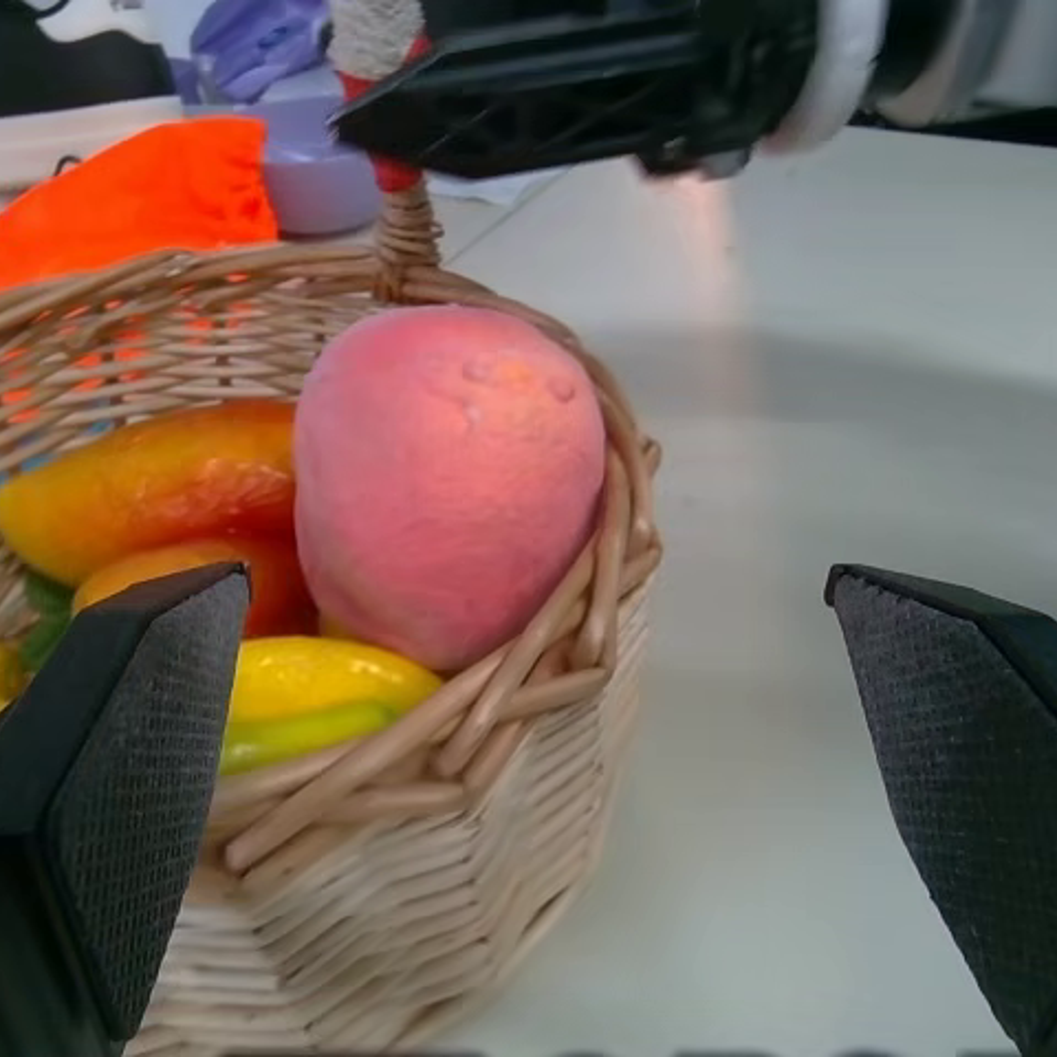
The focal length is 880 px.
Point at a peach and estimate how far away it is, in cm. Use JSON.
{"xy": [450, 428], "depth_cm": 15.9}
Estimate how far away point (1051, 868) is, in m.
0.07
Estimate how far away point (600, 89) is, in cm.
16.3
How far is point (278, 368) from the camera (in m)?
0.28
